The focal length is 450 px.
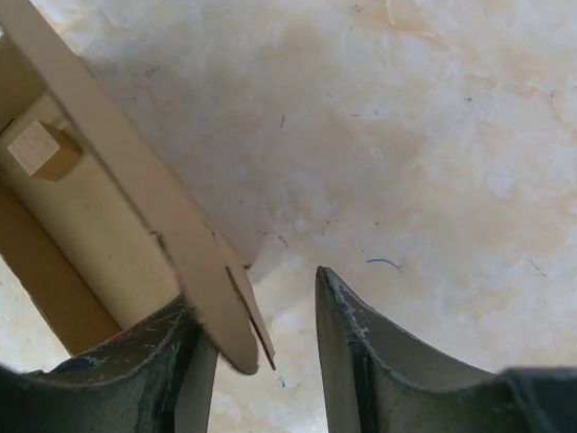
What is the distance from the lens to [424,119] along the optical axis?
0.268 metres

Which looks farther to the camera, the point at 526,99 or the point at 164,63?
the point at 164,63

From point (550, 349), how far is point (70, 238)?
0.293 metres

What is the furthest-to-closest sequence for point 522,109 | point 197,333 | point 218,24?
point 218,24
point 522,109
point 197,333

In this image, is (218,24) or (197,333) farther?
(218,24)

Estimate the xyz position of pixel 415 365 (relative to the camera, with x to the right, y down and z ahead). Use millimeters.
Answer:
(21, 25, 75)

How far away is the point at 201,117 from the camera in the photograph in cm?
28.1

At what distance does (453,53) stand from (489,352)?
0.175 metres

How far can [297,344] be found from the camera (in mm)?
267

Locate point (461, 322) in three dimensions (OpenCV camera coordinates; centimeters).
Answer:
(9.9, 6.1, 25.9)

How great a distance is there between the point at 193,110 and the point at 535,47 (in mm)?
207

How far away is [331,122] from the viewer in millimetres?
273

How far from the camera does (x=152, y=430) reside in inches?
2.59

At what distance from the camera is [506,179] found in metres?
0.261

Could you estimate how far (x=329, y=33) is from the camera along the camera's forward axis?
0.276m

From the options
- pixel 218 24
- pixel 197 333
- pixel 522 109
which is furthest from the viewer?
pixel 218 24

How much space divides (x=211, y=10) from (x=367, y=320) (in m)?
0.248

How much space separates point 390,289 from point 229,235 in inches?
3.96

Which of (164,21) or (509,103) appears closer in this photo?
(509,103)

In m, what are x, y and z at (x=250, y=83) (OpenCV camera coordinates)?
(-0.024, -0.082, 0.279)

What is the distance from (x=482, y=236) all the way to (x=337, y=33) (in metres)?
0.148

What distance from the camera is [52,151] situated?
26.0 cm

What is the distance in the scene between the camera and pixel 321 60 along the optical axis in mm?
276
